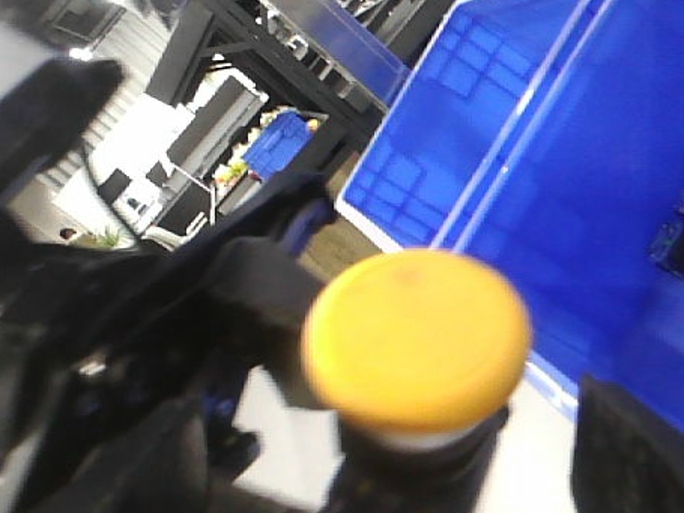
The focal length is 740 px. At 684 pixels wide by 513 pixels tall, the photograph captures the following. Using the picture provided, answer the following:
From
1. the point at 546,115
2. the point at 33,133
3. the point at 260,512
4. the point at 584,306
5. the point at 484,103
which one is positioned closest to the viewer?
the point at 260,512

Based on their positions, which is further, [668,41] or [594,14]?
[594,14]

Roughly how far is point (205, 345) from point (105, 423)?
3.1 centimetres

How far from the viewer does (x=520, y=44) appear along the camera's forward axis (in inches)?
36.91

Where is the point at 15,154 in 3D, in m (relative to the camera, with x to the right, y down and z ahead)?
(-0.073, -0.023, 0.171)

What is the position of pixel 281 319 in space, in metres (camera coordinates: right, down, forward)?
(-0.014, 0.015, 0.173)

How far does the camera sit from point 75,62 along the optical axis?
180 millimetres

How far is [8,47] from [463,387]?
0.131 meters

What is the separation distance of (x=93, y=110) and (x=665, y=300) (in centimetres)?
49.2

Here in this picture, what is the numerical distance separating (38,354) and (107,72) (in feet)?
0.233

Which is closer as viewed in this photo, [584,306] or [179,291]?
[179,291]

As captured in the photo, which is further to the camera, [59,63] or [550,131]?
[550,131]

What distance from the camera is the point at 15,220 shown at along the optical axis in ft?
0.660

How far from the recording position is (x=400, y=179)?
99.3 cm

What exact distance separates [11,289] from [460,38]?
875 mm

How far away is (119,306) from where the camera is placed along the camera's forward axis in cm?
17.8

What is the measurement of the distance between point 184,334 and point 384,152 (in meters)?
0.816

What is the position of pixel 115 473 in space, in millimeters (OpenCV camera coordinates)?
(-27, 26, 91)

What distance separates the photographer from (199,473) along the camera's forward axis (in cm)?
11.2

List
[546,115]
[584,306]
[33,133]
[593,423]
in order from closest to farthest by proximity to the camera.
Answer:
[593,423] → [33,133] → [546,115] → [584,306]

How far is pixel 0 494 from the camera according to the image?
0.163 metres

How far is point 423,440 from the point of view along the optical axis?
0.451 feet

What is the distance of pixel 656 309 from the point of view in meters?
0.567
